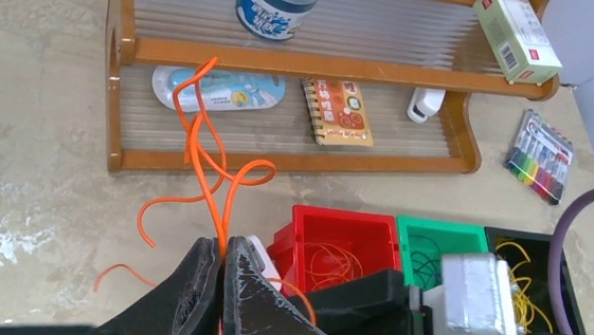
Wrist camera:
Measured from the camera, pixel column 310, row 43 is 44.4 cm away.
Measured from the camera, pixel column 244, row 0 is 40.0 cm away.
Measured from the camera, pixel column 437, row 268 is 59.5 cm away.
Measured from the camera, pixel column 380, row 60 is 47.6 cm away.
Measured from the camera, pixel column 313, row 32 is 45.0 cm away.
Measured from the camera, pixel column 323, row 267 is 52.2 cm away.
